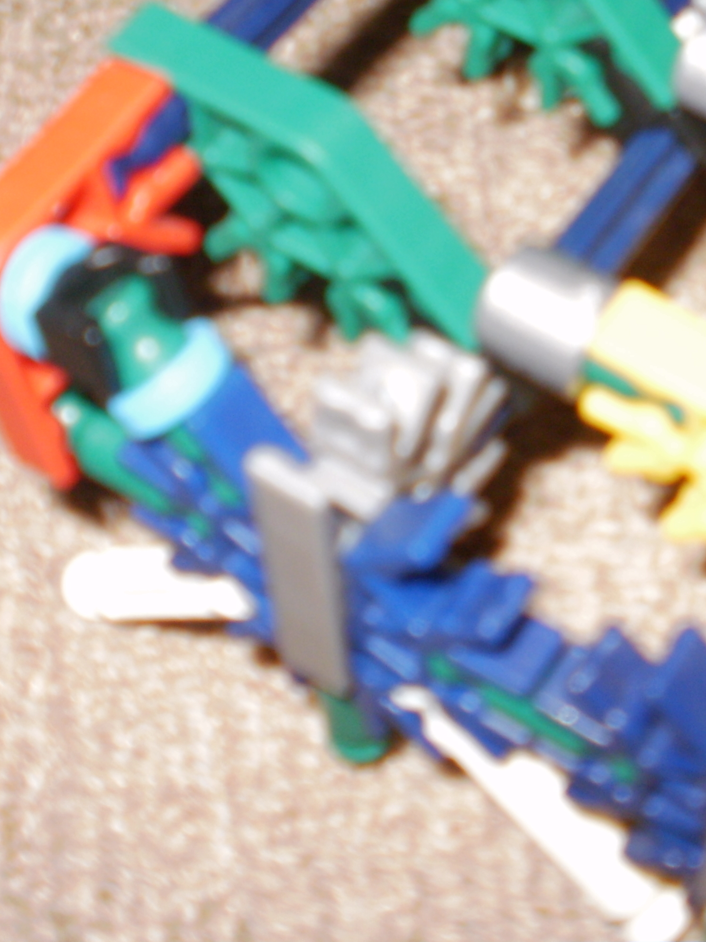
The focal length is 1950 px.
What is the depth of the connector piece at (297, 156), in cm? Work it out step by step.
Opposite edges: (140, 6), (406, 330)
Actual span ≈ 3.6 cm
Span in the image = √((406 − 140)² + (330 − 6)²) = 419 px
Depth = focal length × actual span / span in the image = 1950 × 3.6 / 419 = 16.8 cm
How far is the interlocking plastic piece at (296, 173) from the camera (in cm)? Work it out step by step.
Opposite edges: (137, 9), (406, 333)
Actual span ≈ 3.6 cm
Span in the image = √((406 − 137)² + (333 − 9)²) = 421 px
Depth = focal length × actual span / span in the image = 1950 × 3.6 / 421 = 16.7 cm
